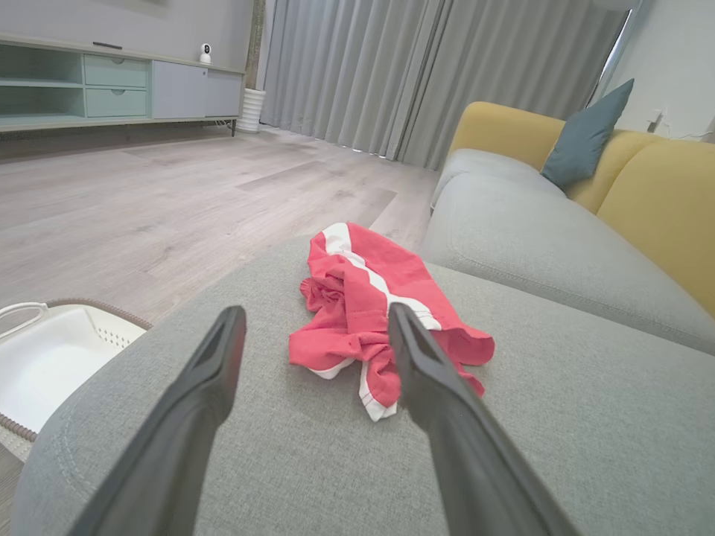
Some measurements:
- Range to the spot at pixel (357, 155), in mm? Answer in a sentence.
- From where the picture was taken, the spot at pixel (357, 155) is about 3481 mm away.
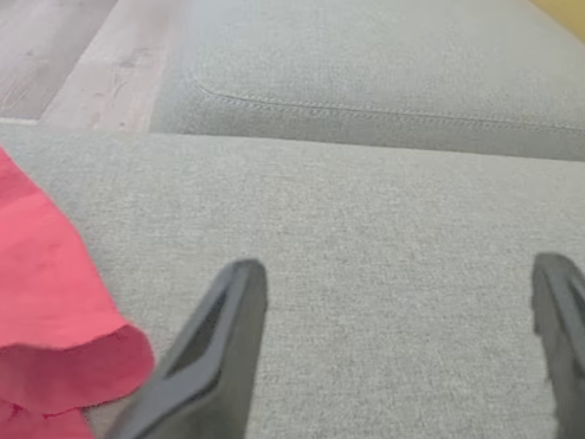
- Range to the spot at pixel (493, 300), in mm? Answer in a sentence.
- From where the picture was taken, the spot at pixel (493, 300) is about 315 mm away.
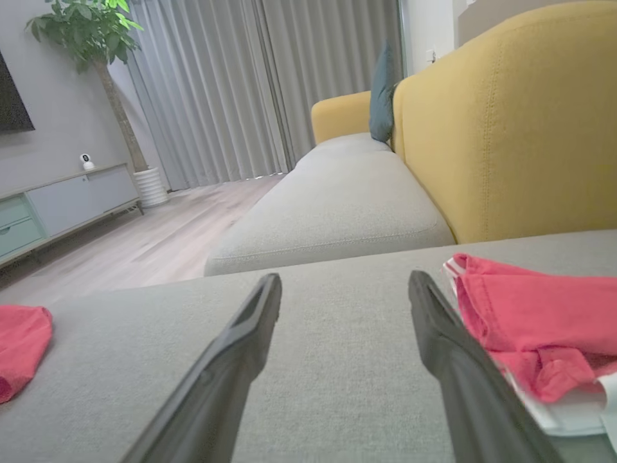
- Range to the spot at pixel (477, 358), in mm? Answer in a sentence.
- From where the picture was taken, the spot at pixel (477, 358) is about 66 mm away.
